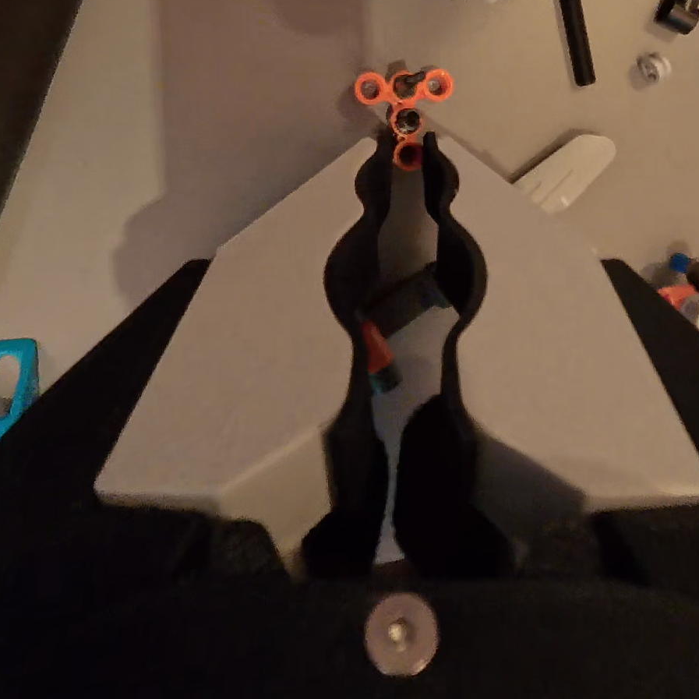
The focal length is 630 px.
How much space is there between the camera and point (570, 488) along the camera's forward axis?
0.067 m

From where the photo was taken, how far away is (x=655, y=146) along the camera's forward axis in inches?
5.99

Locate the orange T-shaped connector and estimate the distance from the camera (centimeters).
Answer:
(404, 108), 13.8 centimeters

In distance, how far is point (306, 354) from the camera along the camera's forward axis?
0.268ft

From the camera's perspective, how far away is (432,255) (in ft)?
0.514
